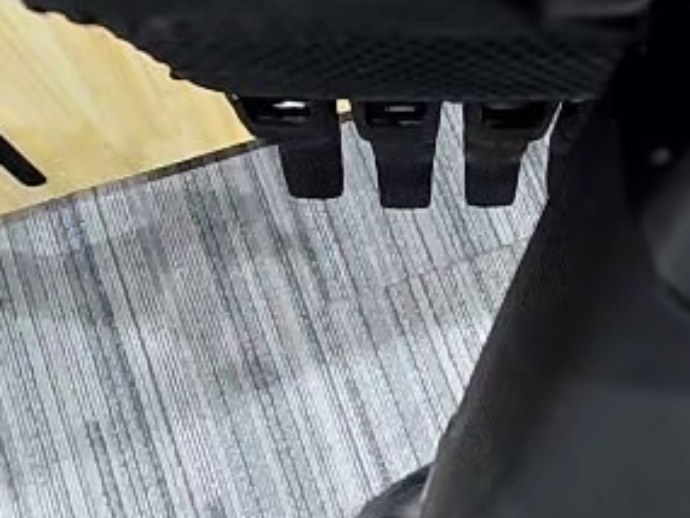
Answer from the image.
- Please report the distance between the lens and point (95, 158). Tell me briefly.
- From the lens, point (95, 158) is about 24.4 in away.
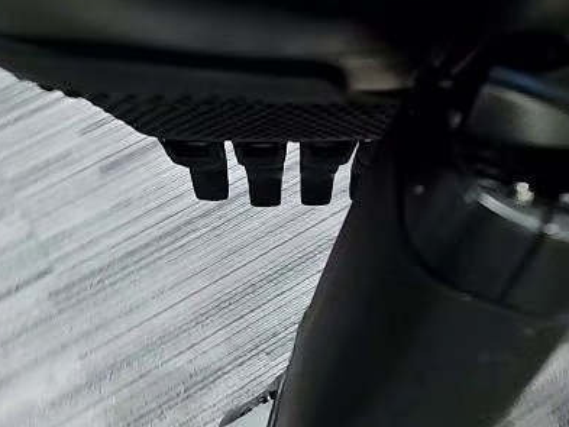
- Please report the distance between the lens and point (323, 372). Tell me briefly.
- From the lens, point (323, 372) is about 2.4 in away.
